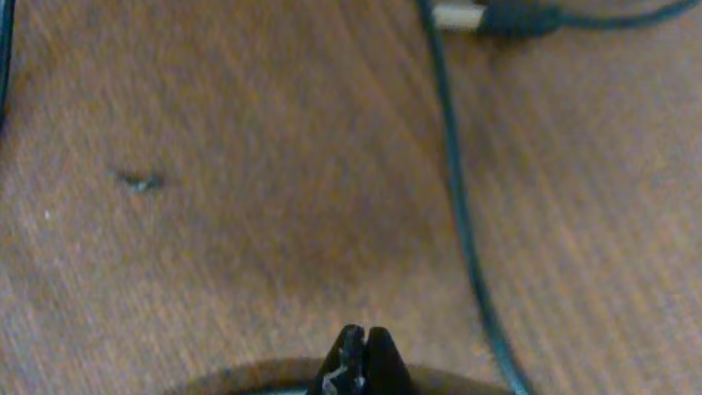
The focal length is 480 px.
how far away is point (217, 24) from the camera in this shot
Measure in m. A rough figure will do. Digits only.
0.12
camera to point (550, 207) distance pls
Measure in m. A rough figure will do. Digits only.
0.13
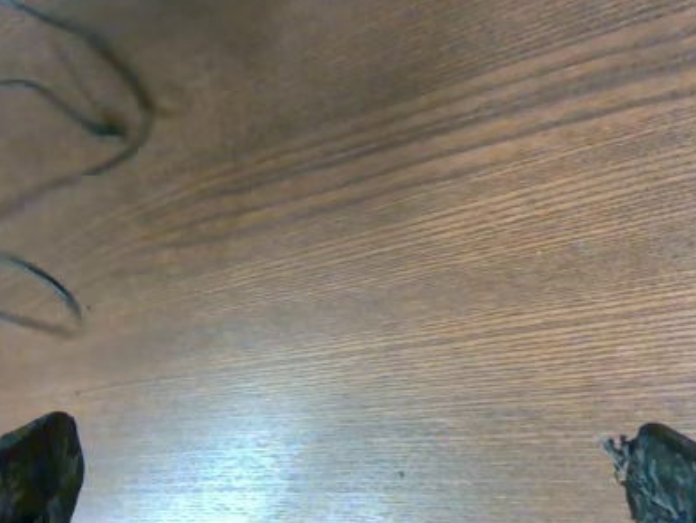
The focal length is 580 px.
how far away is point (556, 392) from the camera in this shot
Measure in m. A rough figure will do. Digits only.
0.23
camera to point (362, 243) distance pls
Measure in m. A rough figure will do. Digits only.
0.26
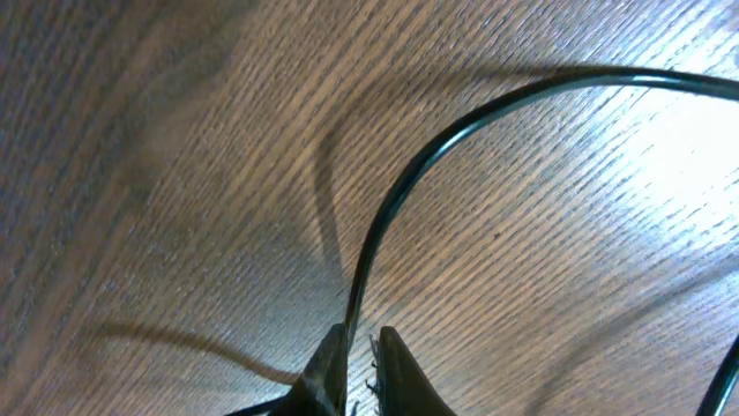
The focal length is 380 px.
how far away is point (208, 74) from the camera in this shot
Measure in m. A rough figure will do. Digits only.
0.09
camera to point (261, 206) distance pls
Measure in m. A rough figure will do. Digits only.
0.10
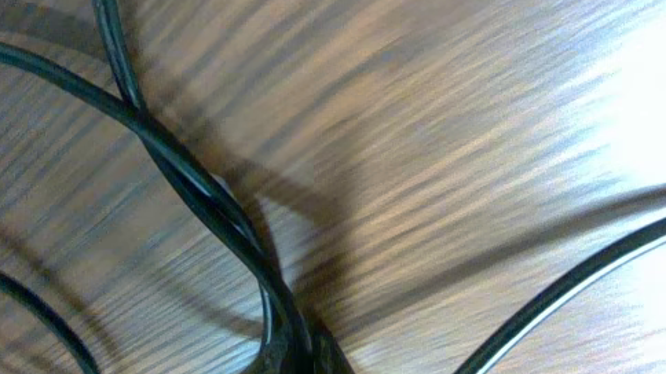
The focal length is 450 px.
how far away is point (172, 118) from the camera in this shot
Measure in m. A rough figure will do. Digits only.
0.08
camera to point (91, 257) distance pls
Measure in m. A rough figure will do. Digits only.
0.10
